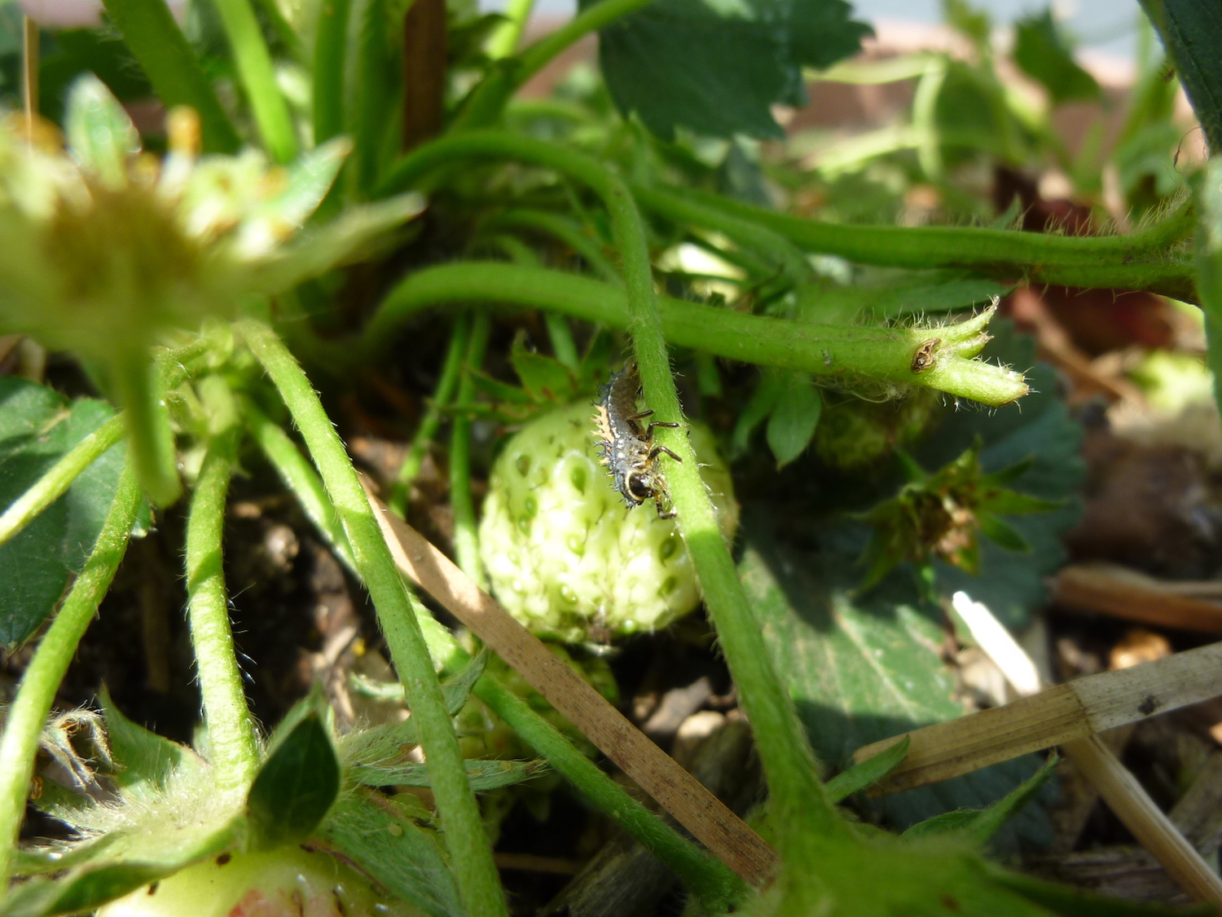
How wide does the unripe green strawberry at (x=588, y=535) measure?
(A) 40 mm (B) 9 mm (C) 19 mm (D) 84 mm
(C)
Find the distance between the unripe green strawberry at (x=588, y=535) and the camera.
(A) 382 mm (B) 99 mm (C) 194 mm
(B)
